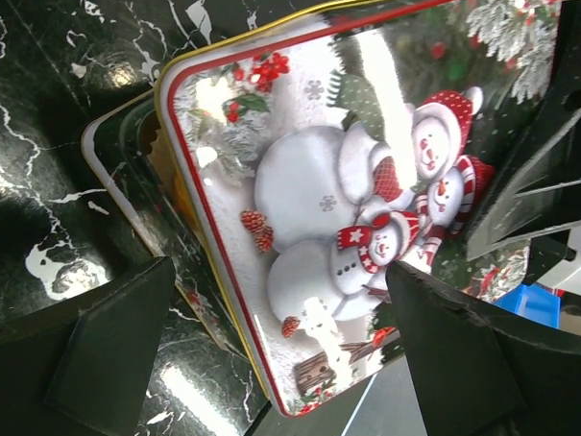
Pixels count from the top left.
Tell me the distance between the camera and the spot at pixel column 522, row 413. Roughly is fine.
3 inches
i need the depth for the spot at pixel column 495, row 123
(A) 6 inches
(B) 4 inches
(C) 11 inches
(D) 2 inches
(A)
Can you tell me which is farther away, the spot at pixel column 386, row 47 or the spot at pixel column 351, row 255?
(A) the spot at pixel column 351, row 255
(B) the spot at pixel column 386, row 47
(A)
What's the depth of the spot at pixel column 347, row 370 in this frame?
(A) 5 inches
(B) 4 inches
(C) 2 inches
(D) 7 inches
(D)
distance from camera to the spot at pixel column 489, row 70?
(A) 9 inches
(B) 6 inches
(B)
Are the camera and the spot at pixel column 409, row 65 separated by more than 13 inches?
(A) No
(B) Yes
(A)
